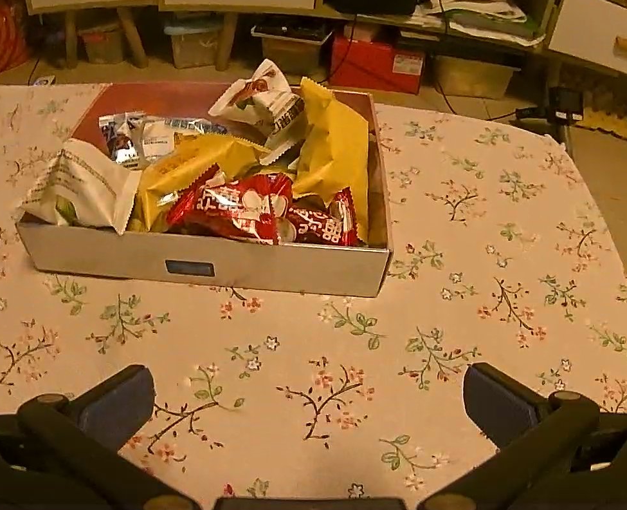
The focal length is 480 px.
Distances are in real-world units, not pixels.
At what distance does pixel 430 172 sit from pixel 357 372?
21.7cm

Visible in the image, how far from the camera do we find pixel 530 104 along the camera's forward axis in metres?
1.18

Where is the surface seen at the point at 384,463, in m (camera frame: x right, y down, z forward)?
(0.039, 0.116, 0.247)

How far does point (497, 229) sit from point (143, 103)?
0.35 metres

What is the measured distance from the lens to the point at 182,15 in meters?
1.08

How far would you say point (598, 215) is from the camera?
408mm

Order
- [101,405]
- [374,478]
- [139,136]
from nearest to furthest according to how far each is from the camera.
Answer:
[101,405] → [374,478] → [139,136]

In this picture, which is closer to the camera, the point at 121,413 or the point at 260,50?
the point at 121,413

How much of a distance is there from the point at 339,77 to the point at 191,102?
0.79 meters

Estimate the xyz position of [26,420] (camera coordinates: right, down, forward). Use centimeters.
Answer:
(-5.3, 3.0, 7.3)

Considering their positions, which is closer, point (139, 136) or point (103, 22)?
point (139, 136)

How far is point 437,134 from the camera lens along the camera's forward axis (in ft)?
1.53

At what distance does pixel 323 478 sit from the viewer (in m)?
0.24

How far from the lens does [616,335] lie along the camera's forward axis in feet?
1.03

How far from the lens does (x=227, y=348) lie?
0.946 ft

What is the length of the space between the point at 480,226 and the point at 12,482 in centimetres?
38.0

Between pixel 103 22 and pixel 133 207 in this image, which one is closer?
pixel 133 207

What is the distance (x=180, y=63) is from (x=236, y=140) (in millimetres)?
978

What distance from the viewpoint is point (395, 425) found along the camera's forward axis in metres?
0.26

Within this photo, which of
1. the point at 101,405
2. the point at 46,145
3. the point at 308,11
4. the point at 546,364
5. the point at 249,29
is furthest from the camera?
the point at 249,29

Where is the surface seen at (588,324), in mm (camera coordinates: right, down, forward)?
(211, 53, 321)

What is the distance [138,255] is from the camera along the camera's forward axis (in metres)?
0.30

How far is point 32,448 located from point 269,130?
0.35 metres
